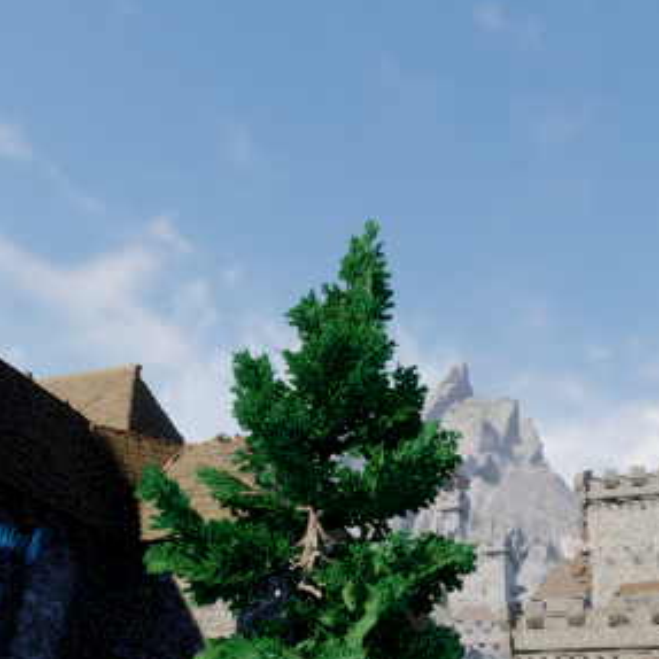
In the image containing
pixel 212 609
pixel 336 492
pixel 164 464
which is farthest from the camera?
pixel 164 464

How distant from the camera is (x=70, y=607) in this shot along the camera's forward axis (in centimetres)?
1368

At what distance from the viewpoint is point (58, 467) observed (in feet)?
47.4

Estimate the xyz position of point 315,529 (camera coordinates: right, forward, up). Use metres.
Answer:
(-0.13, 8.04, -2.28)

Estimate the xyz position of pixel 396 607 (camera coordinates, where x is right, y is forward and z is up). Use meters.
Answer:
(0.59, 6.17, -2.49)

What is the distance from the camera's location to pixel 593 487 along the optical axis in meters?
65.0

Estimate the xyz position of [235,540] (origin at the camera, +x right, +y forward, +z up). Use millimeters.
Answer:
(-947, 7537, -2237)

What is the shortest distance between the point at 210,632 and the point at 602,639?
4393 centimetres

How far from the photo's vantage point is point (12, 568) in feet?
42.0

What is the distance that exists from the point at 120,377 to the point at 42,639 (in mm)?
18540

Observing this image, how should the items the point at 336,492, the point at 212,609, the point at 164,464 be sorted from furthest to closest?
the point at 164,464 → the point at 212,609 → the point at 336,492

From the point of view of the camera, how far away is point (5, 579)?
1261 centimetres

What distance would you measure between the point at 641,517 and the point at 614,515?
2.48 meters

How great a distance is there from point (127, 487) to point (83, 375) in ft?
56.4

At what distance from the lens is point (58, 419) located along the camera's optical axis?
52.9ft

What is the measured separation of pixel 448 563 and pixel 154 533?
30.0 ft

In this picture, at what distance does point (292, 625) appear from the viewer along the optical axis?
25.0 ft

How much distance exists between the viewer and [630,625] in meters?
47.3

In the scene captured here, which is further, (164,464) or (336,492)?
(164,464)

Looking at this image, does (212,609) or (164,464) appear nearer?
(212,609)

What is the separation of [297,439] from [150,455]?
10.7 m

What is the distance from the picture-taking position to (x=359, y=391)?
825 centimetres
